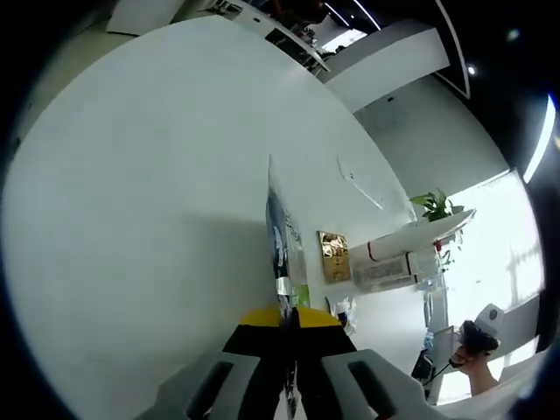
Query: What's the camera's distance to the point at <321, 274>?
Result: ~19.8 cm
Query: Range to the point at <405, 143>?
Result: ~220.5 cm
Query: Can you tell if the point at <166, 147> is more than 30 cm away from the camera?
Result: no
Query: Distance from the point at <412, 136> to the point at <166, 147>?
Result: ~308.5 cm
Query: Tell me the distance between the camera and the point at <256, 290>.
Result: ~13.7 cm
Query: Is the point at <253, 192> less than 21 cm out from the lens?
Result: yes
